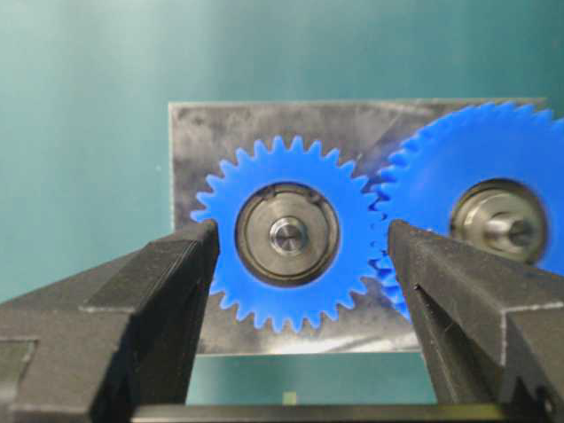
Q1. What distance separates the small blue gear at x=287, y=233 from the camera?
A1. ~174mm.

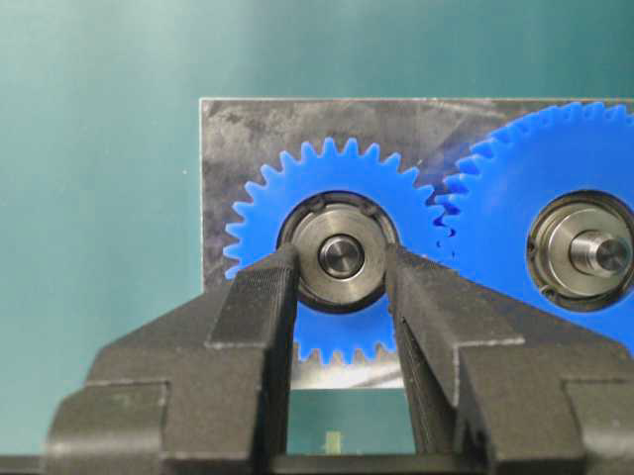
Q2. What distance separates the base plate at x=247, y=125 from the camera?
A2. ~213mm.

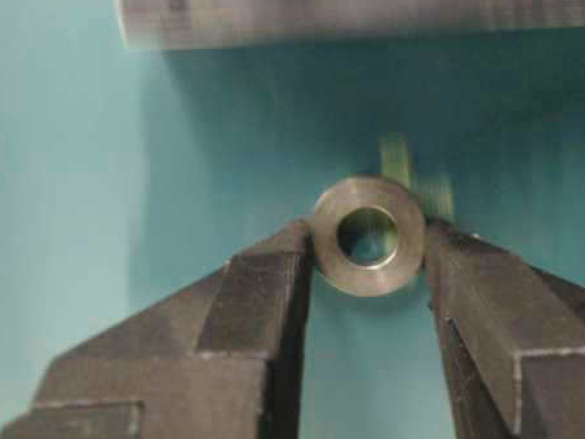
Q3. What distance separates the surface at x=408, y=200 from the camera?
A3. ~156mm.

